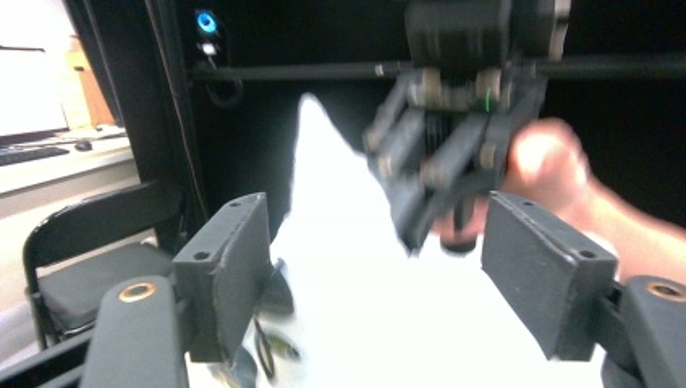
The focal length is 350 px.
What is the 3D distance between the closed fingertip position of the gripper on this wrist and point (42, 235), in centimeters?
106.7

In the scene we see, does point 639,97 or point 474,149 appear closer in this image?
point 474,149

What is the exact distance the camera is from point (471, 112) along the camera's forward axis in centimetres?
19.4

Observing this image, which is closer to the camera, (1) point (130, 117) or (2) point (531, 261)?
(2) point (531, 261)

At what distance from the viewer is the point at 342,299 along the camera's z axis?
0.09 metres

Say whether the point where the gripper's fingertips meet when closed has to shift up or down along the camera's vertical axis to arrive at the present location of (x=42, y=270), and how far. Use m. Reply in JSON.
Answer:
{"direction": "down", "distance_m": 0.264}

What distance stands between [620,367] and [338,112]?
4.699 feet

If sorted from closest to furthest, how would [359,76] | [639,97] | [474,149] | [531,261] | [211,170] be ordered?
[531,261], [474,149], [639,97], [359,76], [211,170]

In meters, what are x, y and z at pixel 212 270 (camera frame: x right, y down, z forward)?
(-0.025, 0.015, 0.068)

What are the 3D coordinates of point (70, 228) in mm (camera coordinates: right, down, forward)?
(-714, 90, 910)

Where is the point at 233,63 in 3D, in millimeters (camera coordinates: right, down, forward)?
(-495, -590, 1582)

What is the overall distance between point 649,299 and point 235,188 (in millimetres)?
1844

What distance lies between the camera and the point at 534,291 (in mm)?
81

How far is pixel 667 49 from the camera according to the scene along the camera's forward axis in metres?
0.92

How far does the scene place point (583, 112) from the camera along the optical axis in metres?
1.04

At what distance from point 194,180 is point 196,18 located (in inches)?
27.94

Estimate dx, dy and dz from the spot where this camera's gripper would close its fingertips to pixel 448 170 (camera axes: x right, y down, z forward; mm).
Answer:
(41, -19, 55)

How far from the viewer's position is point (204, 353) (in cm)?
7.2

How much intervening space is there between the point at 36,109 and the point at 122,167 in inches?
17.70

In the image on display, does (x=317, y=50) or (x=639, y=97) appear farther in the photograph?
(x=317, y=50)

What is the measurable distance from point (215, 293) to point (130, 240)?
1638 mm

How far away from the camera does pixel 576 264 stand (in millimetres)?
68

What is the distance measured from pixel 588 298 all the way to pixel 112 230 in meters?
1.19

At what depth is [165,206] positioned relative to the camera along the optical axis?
1.16 meters

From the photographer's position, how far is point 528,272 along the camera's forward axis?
8.3cm

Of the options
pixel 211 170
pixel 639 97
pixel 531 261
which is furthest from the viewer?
pixel 211 170

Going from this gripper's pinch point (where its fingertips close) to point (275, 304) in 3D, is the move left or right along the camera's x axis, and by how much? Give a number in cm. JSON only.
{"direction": "left", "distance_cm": 2.7}
